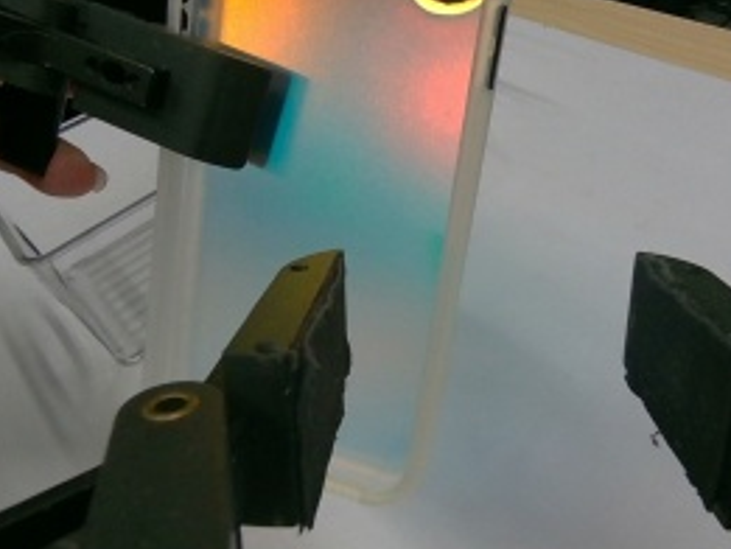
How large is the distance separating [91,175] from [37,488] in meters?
0.152

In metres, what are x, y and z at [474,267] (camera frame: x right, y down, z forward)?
(0.054, -0.003, 0.293)

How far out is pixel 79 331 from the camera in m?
0.323

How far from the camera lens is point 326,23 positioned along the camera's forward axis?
0.134 metres

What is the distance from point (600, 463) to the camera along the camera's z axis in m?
0.215

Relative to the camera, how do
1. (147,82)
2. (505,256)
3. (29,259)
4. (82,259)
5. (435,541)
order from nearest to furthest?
1. (147,82)
2. (435,541)
3. (29,259)
4. (505,256)
5. (82,259)

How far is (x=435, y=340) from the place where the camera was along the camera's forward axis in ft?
0.448

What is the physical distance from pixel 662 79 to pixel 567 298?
191mm

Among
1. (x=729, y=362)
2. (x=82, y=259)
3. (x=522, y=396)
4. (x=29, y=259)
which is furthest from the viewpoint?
(x=82, y=259)

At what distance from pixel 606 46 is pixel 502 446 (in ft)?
1.007

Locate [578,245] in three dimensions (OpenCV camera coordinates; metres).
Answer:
(0.104, -0.014, 0.287)

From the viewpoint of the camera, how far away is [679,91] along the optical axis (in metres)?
0.352

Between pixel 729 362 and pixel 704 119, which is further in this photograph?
pixel 704 119

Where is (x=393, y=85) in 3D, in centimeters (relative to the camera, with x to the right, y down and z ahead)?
(0.6, -4.1, 13.0)

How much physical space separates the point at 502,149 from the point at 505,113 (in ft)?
0.124

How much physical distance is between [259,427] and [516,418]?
0.595 ft

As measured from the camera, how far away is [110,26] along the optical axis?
130 mm

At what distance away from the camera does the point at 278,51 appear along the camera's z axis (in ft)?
0.463

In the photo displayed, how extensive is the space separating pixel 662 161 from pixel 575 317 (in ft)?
0.393

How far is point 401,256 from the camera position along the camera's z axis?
5.41 inches

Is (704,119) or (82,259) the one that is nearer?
(704,119)

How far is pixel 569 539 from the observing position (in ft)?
0.658

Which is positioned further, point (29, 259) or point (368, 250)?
point (29, 259)
